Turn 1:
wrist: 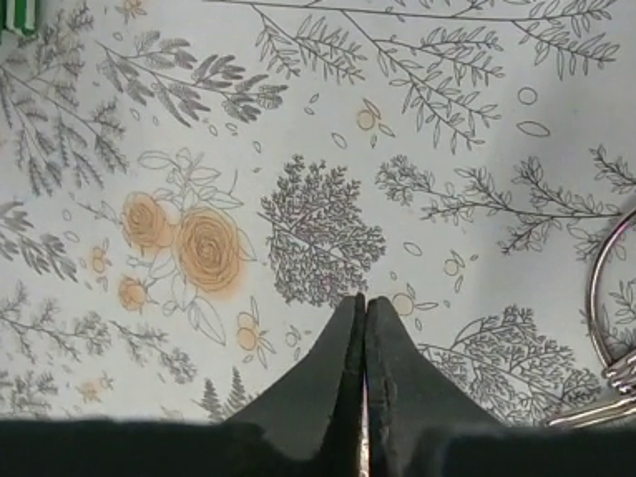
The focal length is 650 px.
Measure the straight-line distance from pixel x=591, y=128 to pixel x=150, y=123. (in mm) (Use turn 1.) 196
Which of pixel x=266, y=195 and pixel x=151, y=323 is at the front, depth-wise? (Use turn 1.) pixel x=266, y=195
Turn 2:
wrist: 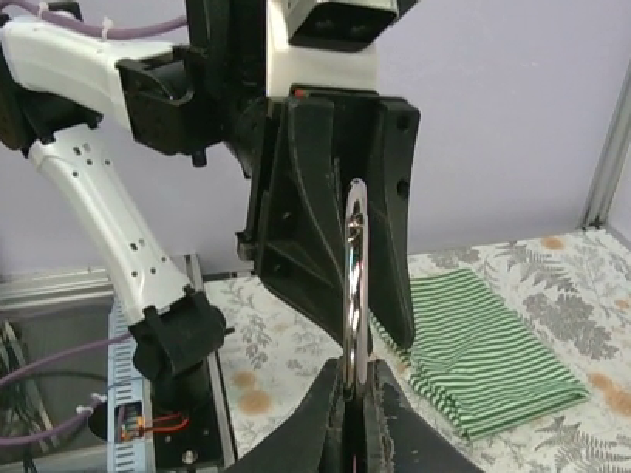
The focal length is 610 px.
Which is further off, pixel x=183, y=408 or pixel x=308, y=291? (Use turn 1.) pixel x=183, y=408
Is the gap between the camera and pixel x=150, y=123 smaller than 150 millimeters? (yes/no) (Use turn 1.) No
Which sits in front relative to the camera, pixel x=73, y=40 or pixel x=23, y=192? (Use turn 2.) pixel x=73, y=40
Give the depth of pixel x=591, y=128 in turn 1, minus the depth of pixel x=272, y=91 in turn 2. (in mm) -105
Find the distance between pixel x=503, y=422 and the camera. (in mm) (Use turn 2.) 659
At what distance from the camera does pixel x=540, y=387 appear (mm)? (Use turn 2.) 704
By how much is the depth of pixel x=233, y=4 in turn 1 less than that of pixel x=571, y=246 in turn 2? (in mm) 726
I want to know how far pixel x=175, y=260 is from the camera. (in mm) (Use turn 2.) 944
